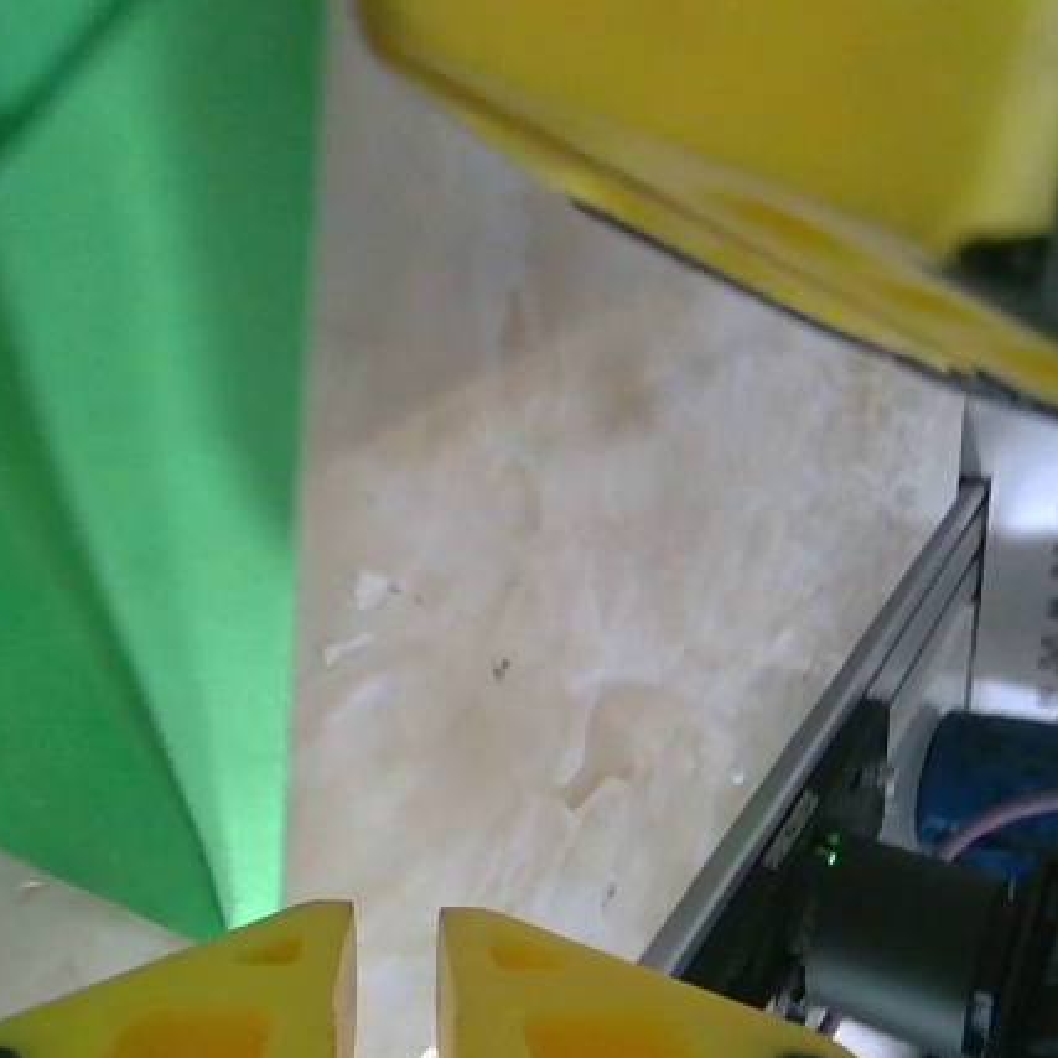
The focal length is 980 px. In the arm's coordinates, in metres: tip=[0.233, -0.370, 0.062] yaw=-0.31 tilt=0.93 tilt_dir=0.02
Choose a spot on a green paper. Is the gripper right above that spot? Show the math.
Green paper: at (18, 603)
Going straight down, the gripper lands at: (105, 823)
Gap right in the picture ≈ -0.009 m
Gap up in the picture ≈ 0.030 m
Picture right, in the arm's axes = (cos(yaw), sin(yaw)) = (cos(-0.31), sin(-0.31)) = (0.952, -0.305)
Picture up, in the arm's axes = (-sin(yaw), cos(yaw)) = (0.305, 0.952)
Move = gap right × picture right + gap up × picture up = -0.009 × (0.952, -0.305) + 0.030 × (0.305, 0.952) = (0.001, 0.031) m
Goal = tip + move = (0.233, -0.370) + (0.001, 0.031) = (0.234, -0.339) m
Length of the move = √(0.001² + 0.031²) = 0.031 m
Lined up (within 0.02 m)? 0.031 ≥ 0.02, so no
